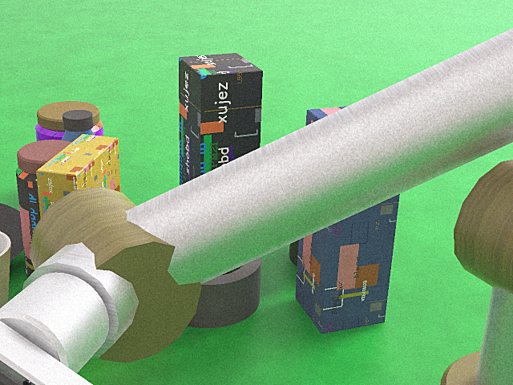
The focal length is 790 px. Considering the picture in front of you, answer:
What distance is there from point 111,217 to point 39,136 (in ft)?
1.34

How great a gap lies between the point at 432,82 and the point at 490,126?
5.0 cm

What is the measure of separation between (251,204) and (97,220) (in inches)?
4.54

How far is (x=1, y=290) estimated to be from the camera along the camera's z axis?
0.72 metres

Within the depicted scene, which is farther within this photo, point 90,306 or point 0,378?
point 90,306

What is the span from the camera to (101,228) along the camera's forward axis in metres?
0.57

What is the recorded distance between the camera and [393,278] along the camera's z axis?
84.7 cm

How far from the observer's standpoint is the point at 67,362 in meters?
0.48

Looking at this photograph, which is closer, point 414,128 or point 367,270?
point 414,128

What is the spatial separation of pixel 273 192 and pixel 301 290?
0.26 m

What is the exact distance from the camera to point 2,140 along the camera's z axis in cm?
117.8

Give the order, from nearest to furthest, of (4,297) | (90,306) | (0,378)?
1. (0,378)
2. (90,306)
3. (4,297)

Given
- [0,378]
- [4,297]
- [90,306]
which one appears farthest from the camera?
[4,297]

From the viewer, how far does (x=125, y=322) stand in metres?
0.55

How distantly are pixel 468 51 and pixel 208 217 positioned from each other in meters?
0.22

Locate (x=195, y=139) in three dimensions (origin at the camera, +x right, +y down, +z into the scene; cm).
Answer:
(-6.2, -5.4, 80.7)

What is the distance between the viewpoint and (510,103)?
533 millimetres

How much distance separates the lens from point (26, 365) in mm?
457

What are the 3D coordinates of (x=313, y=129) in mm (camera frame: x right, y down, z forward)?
(41, -45, 563)

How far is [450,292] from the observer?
0.83 meters

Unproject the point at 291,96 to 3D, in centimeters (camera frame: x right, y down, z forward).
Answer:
(6.3, -17.2, 142.0)

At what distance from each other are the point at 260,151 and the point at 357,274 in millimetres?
213

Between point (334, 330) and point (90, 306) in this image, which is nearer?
point (90, 306)
